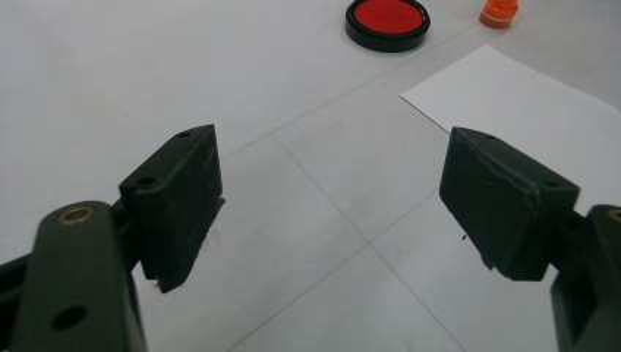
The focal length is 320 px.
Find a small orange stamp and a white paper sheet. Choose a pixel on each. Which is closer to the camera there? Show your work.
Small orange stamp: at (500, 13), depth ≈ 26.5 cm
White paper sheet: at (529, 103), depth ≈ 22.3 cm
Compare the depths: 22.3 < 26.5
Closer: white paper sheet
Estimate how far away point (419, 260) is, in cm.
15.9
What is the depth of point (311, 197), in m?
0.18
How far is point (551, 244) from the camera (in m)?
0.07
